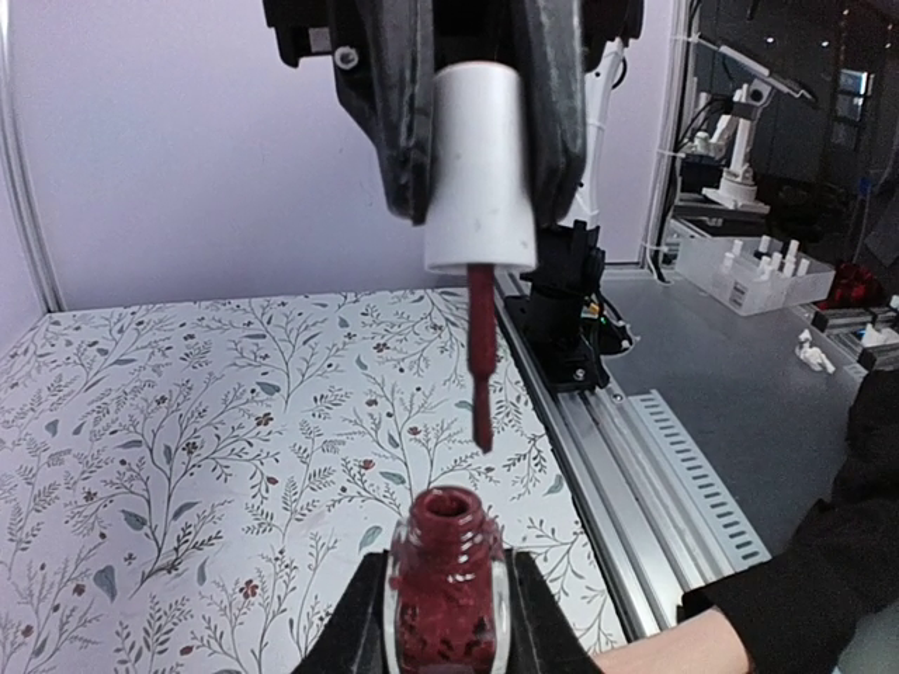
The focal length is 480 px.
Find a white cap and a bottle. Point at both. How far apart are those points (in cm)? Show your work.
White cap: pixel (479, 223), depth ≈ 6.2 cm
Bottle: pixel (447, 582), depth ≈ 7.1 cm
Gap across the image ≈ 5.5 cm
Depth gap = 7.1 - 6.2 = 0.9 cm
Distance = √(gap across the image² + depth gap²) = √(5.5² + 0.9²) = 5.6 cm
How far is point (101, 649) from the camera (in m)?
0.21
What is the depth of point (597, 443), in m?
0.40
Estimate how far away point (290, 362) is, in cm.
50.4
